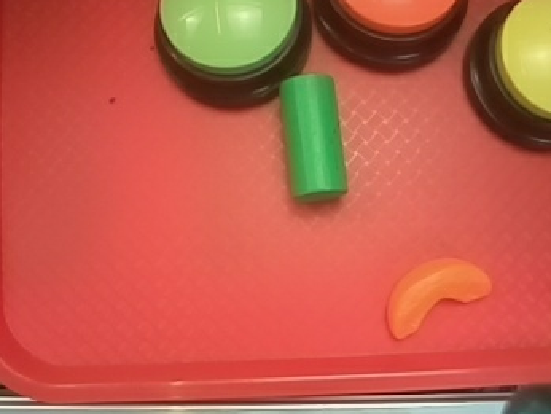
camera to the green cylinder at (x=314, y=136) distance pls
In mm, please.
Depth: 270 millimeters.
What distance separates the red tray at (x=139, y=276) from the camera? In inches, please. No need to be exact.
It's roughly 11 inches from the lens.
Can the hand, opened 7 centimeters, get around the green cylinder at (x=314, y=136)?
yes
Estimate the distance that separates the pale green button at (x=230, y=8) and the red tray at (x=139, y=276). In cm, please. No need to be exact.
It comes to 15 centimeters.
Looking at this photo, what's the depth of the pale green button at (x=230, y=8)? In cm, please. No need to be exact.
It's 26 centimeters away.
